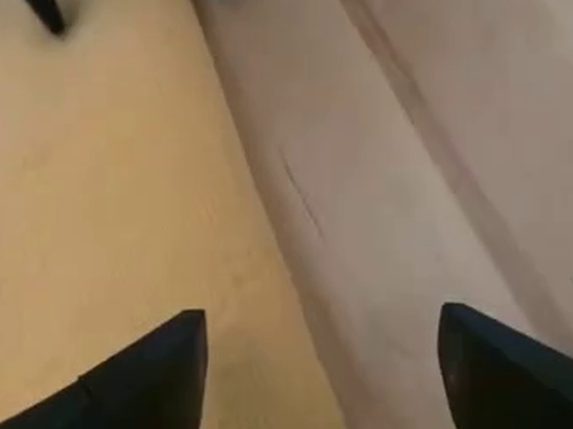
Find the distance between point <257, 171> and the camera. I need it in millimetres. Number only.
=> 168
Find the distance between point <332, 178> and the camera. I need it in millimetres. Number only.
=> 157
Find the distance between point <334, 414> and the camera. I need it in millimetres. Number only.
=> 139
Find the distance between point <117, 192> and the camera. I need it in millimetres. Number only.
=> 163
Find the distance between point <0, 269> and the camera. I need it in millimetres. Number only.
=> 164
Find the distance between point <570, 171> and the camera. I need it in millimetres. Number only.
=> 135
